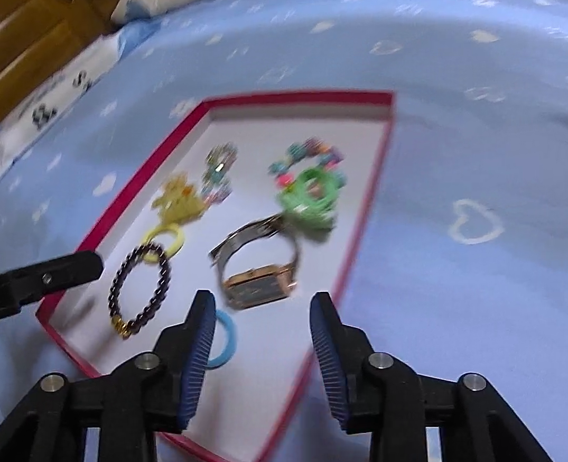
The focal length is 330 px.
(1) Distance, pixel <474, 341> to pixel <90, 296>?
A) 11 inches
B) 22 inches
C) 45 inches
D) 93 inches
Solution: A
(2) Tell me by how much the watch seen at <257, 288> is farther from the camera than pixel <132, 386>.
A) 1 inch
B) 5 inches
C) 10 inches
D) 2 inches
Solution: B
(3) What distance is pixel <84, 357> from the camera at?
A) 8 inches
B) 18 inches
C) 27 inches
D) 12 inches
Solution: A
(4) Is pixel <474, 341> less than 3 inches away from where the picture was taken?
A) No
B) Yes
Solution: A
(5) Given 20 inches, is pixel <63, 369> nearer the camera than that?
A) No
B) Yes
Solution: B
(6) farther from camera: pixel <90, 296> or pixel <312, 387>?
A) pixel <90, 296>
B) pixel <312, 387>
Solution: A
